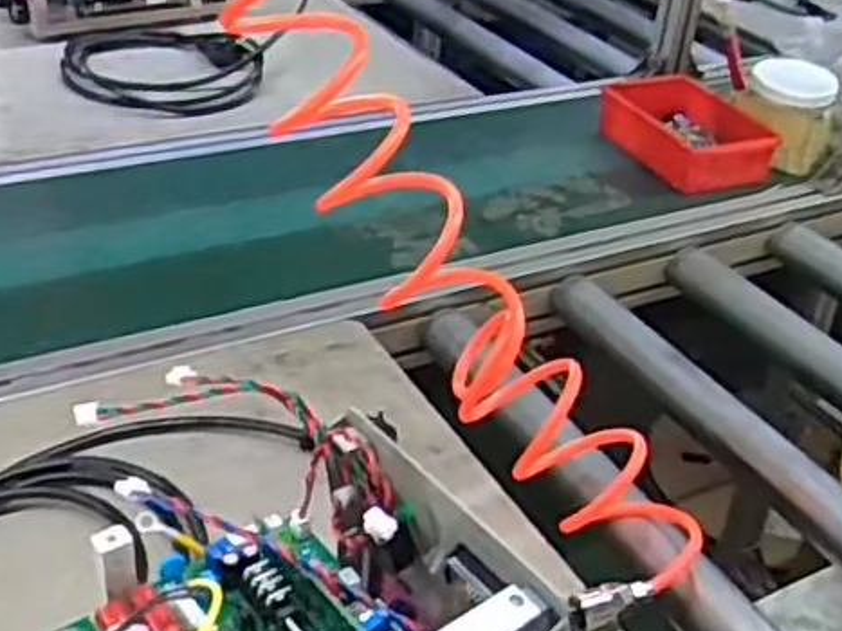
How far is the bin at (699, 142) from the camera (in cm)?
127.5
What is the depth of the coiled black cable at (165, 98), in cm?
135.0
